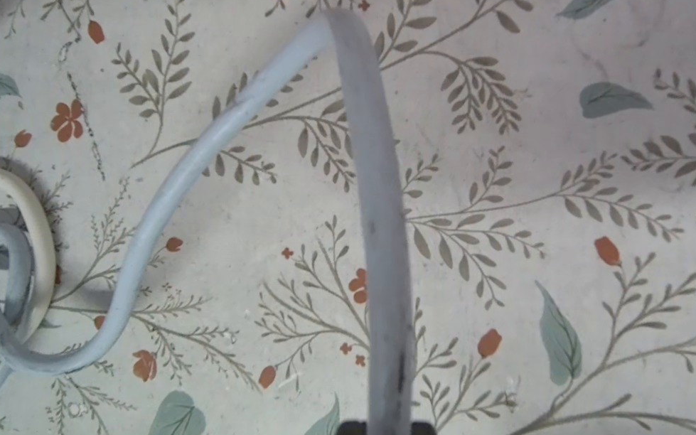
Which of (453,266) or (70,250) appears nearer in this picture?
(453,266)

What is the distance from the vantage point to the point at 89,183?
21.1 cm

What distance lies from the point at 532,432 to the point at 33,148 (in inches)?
9.03

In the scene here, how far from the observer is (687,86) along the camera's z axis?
15.0cm

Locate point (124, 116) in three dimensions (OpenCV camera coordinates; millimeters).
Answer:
(-92, -40, 206)

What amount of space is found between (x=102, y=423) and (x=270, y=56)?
0.16 meters

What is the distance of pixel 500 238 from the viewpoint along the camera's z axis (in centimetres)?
16.8

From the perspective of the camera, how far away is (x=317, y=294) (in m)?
0.19

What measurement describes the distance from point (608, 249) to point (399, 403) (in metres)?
0.12

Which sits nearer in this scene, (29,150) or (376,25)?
(376,25)

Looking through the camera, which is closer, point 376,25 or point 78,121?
point 376,25

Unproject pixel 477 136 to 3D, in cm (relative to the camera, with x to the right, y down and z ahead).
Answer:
(4.8, -2.8, 16.9)

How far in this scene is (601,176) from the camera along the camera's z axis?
0.16 meters

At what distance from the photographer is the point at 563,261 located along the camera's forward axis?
0.16 m

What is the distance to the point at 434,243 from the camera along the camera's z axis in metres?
0.17

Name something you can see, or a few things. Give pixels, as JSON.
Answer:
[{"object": "cord", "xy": [378, 206]}]

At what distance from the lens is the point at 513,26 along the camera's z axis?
0.16 m

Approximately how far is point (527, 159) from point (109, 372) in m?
0.19
